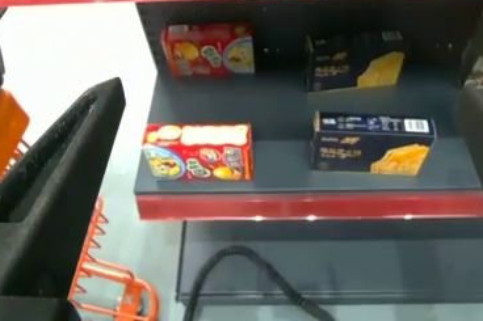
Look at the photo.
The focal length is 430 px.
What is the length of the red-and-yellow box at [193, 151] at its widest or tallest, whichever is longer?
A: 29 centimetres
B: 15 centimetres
B
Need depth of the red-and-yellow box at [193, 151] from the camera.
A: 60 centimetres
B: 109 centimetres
A
